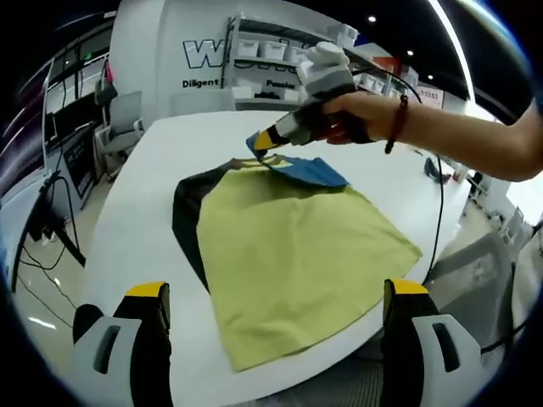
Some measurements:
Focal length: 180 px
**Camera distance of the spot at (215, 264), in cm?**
22.0

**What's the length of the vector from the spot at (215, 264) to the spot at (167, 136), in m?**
0.616

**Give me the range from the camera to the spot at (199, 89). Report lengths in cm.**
202.9

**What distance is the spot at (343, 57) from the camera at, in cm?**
15.7

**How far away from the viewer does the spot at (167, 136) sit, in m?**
0.587

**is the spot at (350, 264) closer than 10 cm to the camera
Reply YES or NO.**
NO

